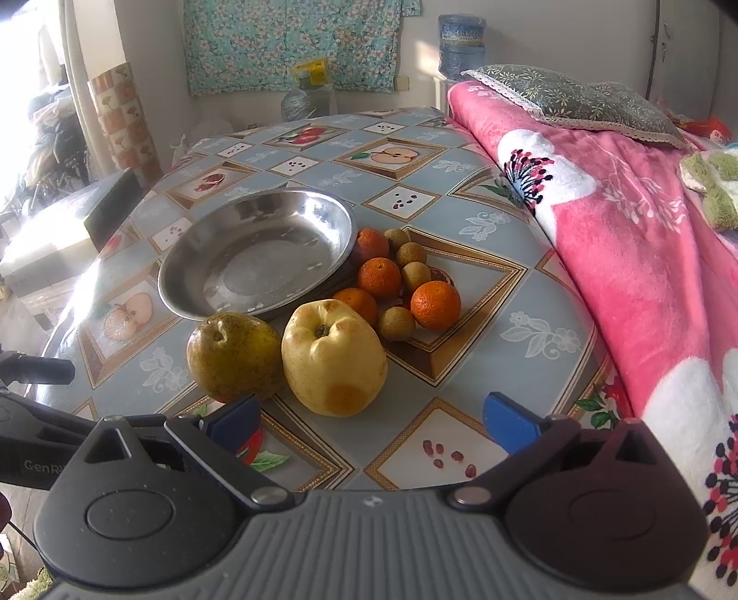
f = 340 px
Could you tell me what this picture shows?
A black gripper with two jaws faces a table with a patterned cloth, where a metal basin and assorted round fruits sit beside a pink floral blanket.
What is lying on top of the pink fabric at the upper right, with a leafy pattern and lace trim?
Patterned pillows
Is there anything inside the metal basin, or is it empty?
The metal basin is empty.
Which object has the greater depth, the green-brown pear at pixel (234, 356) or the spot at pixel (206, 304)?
the spot at pixel (206, 304)
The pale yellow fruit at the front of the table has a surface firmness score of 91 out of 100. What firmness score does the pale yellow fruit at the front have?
Its firmness score is 91 out of 100.
